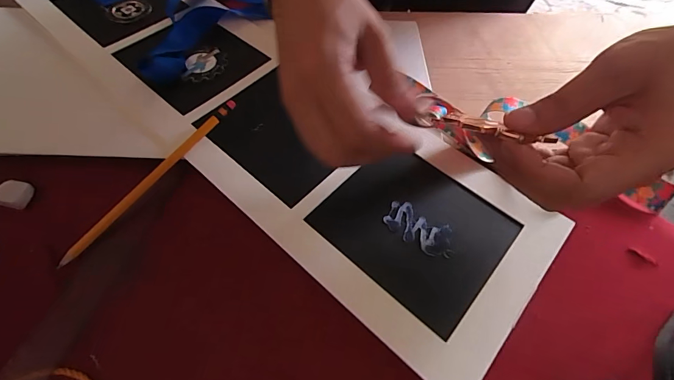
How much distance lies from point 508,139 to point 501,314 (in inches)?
4.22

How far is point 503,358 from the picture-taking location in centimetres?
22.7

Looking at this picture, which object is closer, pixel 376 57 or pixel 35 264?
pixel 376 57

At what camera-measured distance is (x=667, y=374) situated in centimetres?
20.2

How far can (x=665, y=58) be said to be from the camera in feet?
0.636

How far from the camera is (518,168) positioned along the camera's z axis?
0.210 metres

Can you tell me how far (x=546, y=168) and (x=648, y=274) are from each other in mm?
137

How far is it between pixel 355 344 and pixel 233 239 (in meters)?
0.114

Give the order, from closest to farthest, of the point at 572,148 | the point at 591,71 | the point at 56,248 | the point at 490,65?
the point at 591,71, the point at 572,148, the point at 56,248, the point at 490,65

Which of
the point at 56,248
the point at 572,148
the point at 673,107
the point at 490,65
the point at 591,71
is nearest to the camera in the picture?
the point at 673,107

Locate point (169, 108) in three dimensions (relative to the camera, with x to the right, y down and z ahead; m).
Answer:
(-0.144, -0.070, 0.312)

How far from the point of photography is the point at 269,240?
272mm

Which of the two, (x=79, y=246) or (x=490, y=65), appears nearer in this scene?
(x=79, y=246)

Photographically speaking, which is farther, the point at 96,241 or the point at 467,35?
the point at 467,35

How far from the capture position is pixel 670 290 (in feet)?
0.850

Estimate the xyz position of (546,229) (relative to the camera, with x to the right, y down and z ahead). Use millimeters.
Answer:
(146, 26, 270)

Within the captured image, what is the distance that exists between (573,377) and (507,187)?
124 mm

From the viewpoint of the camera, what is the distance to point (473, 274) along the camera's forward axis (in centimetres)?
25.2

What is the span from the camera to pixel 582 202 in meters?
0.197

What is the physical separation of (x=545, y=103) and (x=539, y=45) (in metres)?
0.226

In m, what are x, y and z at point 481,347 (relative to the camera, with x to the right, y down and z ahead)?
(0.083, 0.091, 0.226)

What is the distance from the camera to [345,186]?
0.284 meters

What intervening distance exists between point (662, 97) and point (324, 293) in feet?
0.689
